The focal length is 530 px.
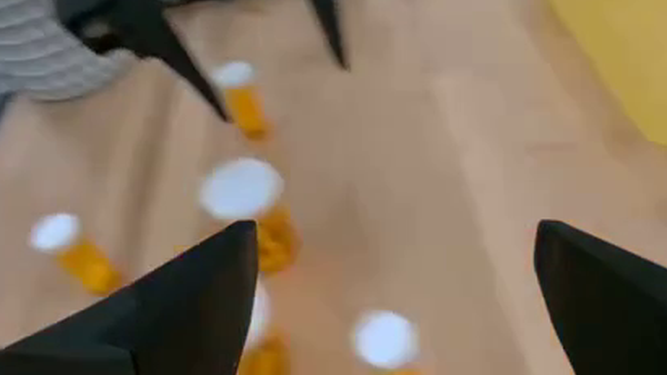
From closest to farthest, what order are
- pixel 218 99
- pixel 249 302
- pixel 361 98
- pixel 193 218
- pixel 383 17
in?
pixel 249 302 → pixel 218 99 → pixel 193 218 → pixel 361 98 → pixel 383 17

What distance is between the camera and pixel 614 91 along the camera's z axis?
0.386 meters

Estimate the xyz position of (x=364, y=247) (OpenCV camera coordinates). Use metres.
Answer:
(0.020, 0.039, 0.347)

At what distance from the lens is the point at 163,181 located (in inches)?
16.57

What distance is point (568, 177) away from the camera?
13.78 inches

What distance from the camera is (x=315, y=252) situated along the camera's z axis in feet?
1.155

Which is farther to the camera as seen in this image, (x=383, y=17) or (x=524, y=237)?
(x=383, y=17)

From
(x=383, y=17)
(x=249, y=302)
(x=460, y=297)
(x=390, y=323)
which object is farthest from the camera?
(x=383, y=17)

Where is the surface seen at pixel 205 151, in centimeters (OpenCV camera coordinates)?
(-10.5, -3.0, 43.3)

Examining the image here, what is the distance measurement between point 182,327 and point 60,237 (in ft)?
0.940

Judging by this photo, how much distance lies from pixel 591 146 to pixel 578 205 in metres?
0.053

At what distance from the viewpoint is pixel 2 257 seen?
15.72 inches

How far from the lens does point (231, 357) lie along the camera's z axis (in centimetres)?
9.2

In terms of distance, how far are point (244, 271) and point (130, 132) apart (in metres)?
0.411

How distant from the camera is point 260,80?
483 mm

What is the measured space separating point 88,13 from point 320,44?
271 millimetres

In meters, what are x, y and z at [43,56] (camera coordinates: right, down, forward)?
(-0.264, -0.120, 0.472)

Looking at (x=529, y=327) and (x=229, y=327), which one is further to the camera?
(x=529, y=327)

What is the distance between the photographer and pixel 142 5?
26.6 cm

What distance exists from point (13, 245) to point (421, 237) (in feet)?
1.006

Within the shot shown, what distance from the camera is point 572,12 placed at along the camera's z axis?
429mm

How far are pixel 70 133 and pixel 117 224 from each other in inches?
5.44

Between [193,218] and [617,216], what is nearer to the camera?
[617,216]
